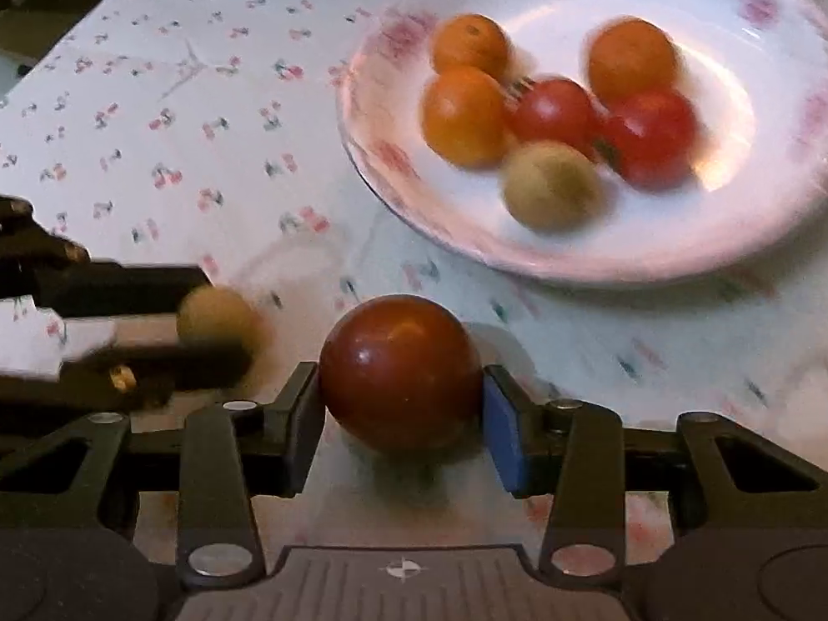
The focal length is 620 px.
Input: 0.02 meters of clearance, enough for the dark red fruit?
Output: No.
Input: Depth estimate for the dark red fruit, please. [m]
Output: 0.127 meters.
